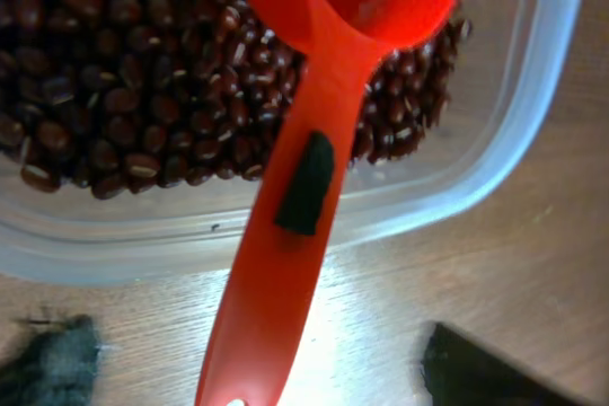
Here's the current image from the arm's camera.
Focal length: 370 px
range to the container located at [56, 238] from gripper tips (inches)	2.2
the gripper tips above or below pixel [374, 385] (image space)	above
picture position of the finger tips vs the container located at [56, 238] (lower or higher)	lower
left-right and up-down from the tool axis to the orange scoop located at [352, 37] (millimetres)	right by 17 and up by 71
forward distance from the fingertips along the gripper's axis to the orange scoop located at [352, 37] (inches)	0.2
